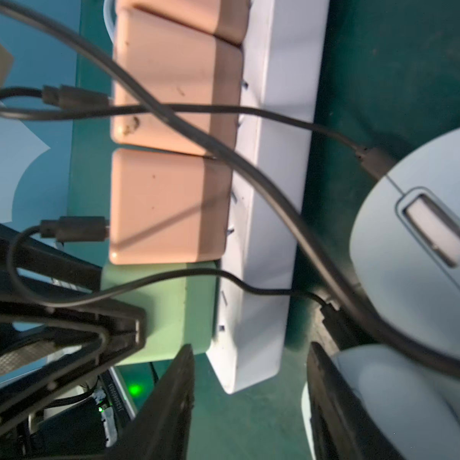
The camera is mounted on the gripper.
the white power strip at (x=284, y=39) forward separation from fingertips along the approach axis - 4.6 centimeters
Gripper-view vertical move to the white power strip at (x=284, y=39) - up
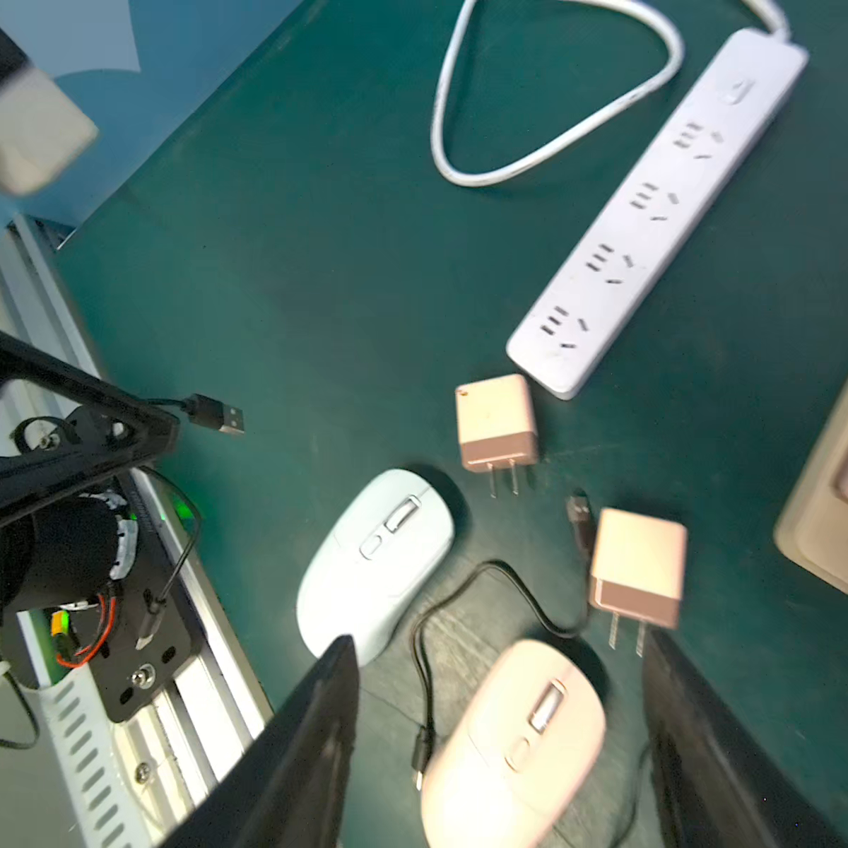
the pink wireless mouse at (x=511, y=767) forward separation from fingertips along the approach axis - 6.2 centimeters
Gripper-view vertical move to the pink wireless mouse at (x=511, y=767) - down
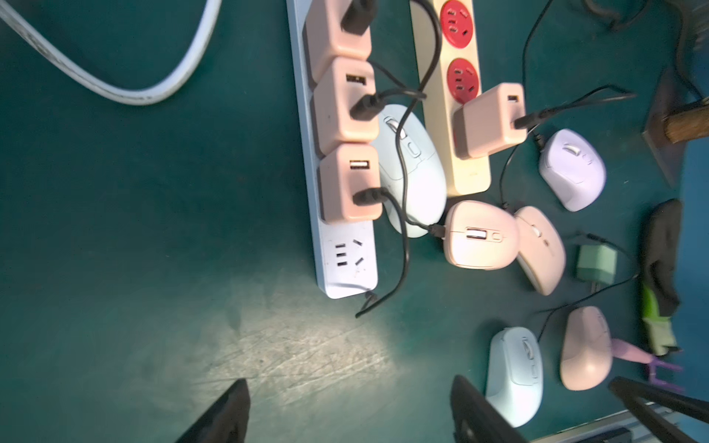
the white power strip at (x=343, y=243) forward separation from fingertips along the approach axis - 10.0 centimeters
